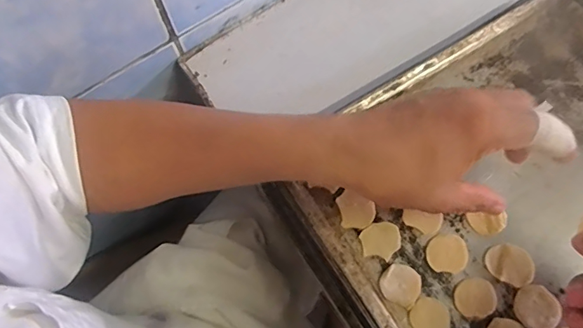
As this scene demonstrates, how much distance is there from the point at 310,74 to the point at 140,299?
31.6 cm

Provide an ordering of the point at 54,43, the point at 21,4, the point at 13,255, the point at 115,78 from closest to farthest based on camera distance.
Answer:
the point at 13,255 → the point at 21,4 → the point at 54,43 → the point at 115,78

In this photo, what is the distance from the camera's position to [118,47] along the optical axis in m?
0.439

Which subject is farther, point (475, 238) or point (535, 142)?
point (475, 238)

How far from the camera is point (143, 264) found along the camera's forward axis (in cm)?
53.1

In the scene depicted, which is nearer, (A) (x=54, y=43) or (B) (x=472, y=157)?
(B) (x=472, y=157)

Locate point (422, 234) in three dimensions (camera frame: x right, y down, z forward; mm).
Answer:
(105, 57, 369)

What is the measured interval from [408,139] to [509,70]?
0.638 ft

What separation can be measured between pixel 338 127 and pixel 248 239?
291mm

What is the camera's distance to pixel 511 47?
42.6cm

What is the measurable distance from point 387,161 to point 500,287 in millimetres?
152

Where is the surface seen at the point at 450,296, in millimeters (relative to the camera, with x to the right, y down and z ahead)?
(122, 102, 352)

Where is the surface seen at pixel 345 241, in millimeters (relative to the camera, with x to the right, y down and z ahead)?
(43, 62, 367)

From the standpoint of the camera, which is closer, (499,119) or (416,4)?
(499,119)

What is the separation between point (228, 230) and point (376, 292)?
0.246 meters

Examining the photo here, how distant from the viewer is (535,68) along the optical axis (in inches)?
16.42

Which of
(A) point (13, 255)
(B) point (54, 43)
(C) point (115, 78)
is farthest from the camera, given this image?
(C) point (115, 78)

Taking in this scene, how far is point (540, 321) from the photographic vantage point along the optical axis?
34.1cm

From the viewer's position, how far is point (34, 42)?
1.241 feet

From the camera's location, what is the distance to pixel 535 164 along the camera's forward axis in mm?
385

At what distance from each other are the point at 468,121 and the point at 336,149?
8.4 centimetres

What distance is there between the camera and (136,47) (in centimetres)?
45.3

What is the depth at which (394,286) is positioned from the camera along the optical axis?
0.349 metres
